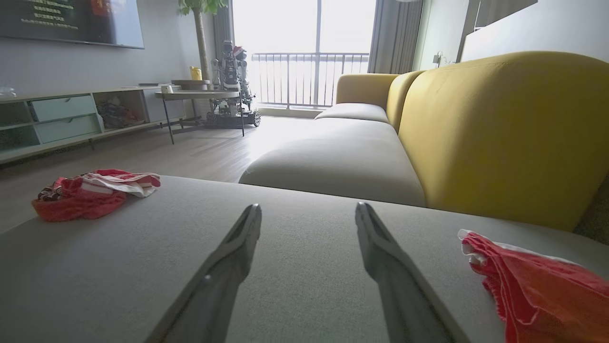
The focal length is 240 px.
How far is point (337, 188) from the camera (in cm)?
64.8
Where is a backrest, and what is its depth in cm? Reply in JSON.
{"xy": [504, 134], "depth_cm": 44.0}
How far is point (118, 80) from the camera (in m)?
2.253
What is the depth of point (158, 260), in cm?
30.1
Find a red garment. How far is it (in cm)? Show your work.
Pixel: (87, 196)
Edges: (92, 172), (100, 216)
Apparent span = √((100 − 92)² + (216 − 172)²) = 45 px
Real span ≈ 7.7 cm
Distance = focal length × real span ÷ apparent span = 240 × 7.7 ÷ 45 = 41.1 cm
